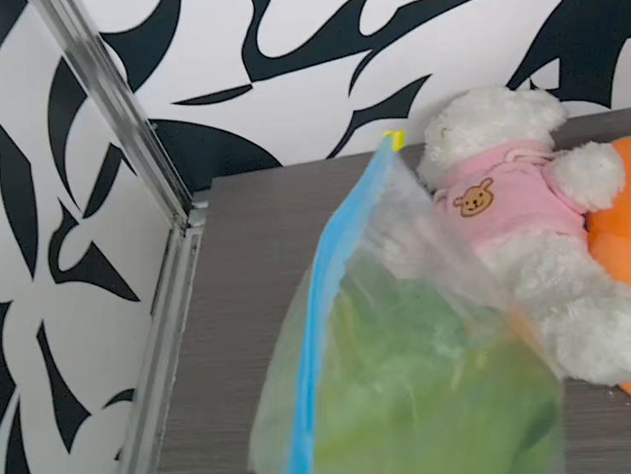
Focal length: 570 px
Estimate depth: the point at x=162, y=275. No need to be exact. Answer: 27 inches
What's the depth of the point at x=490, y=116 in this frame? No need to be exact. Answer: 21 inches
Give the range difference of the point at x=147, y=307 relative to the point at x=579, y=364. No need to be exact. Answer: 11 inches
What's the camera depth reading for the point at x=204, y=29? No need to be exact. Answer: 22 inches
